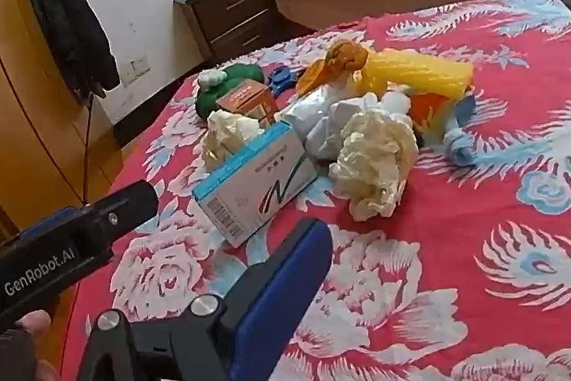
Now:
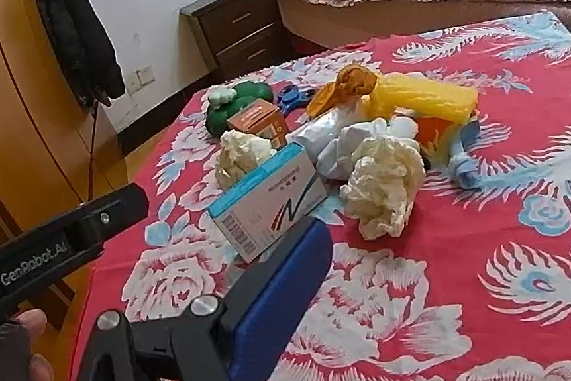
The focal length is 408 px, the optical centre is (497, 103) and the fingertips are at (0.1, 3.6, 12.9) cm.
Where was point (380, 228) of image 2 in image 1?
[371, 208]
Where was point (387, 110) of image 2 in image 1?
[379, 87]
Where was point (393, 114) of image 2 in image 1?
[385, 90]
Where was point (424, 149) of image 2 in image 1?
[418, 126]
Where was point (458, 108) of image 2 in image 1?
[452, 82]
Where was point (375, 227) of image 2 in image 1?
[366, 207]
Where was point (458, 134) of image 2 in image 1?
[453, 110]
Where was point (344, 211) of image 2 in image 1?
[333, 192]
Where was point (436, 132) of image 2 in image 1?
[430, 109]
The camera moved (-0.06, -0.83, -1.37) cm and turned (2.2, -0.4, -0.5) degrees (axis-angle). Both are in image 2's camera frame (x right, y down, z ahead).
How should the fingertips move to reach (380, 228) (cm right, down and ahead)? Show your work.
Match in image 1: (371, 208)
Lens distortion: small
Corrected for the turn = (371, 208) rotated by (-2.2, 0.4, 0.5) degrees = (372, 224)
Shift in x = 372 - 380 = -8 px, too small to triangulate
Depth by eye ≈ 24.0 cm
Right of the camera ≈ -7.3 cm
Down from the camera ≈ 7.8 cm
Offset = (right, down, depth) - fingertips = (-7.3, 7.8, 24.0) - (0.1, 3.6, 12.9) = (-7.4, 4.2, 11.1) cm
Would closing now pinch that exact spot? no
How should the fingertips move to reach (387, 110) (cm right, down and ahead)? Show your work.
Match in image 1: (379, 87)
Lens distortion: small
Corrected for the turn = (379, 87) rotated by (-2.2, 0.4, 0.5) degrees = (382, 102)
Shift in y = 102 - 110 = -8 px, too small to triangulate
Depth by eye ≈ 31.5 cm
Right of the camera ≈ -8.7 cm
Down from the camera ≈ 0.6 cm
Offset = (right, down, depth) - fingertips = (-8.7, 0.6, 31.5) - (0.1, 3.6, 12.9) = (-8.8, -3.0, 18.6) cm
Would closing now pinch that exact spot? no
